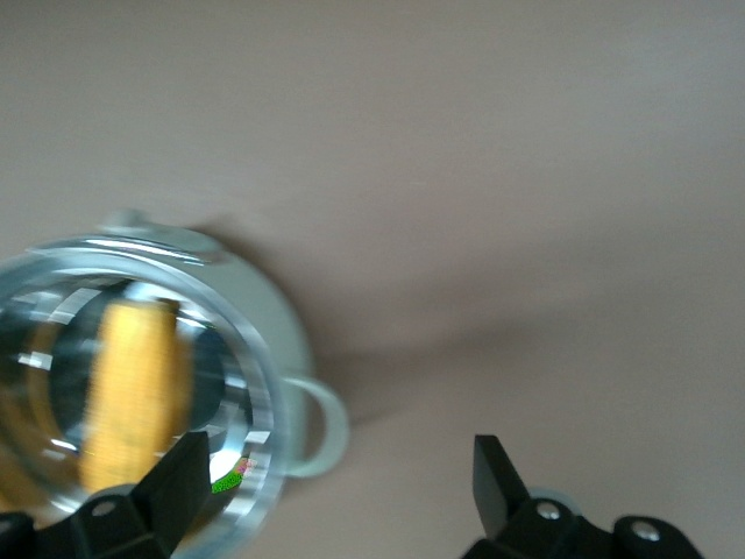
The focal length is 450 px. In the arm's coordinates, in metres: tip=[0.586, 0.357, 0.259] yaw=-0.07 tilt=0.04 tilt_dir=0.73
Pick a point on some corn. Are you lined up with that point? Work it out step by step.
Corn: at (134, 384)
Where the gripper would land: (354, 320)
Error right in the picture ~ -0.160 m
Error up in the picture ~ -0.028 m
Picture right, in the arm's axes = (cos(yaw), sin(yaw)) = (cos(-0.07), sin(-0.07)) = (0.998, -0.070)
Picture up, in the arm's axes = (-sin(yaw), cos(yaw)) = (0.070, 0.998)
Move = error right * picture right + error up * picture up = -0.160 * (0.998, -0.070) + (-0.028) * (0.070, 0.998) = (-0.162, -0.017) m
Goal = tip + move = (0.586, 0.357) + (-0.162, -0.017) = (0.424, 0.340) m
Distance to move = sqrt((-0.162)**2 + (-0.017)**2) = 0.163 m
Lined up (within 0.02 m)? 0.163 >= 0.02, so no
